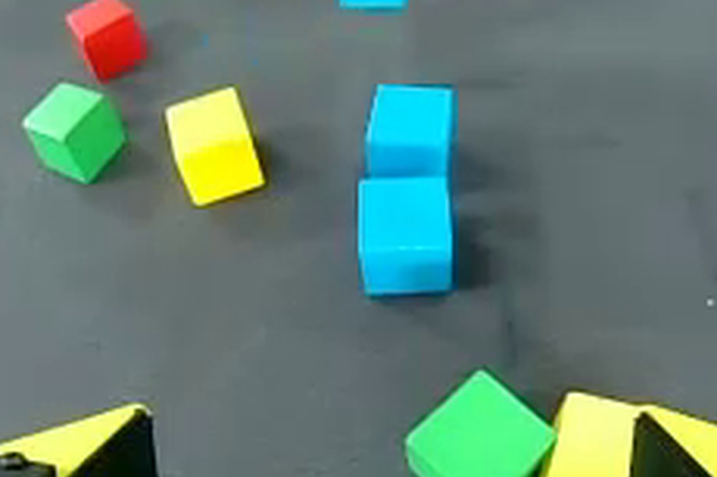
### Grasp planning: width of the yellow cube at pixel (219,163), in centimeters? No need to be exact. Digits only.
3

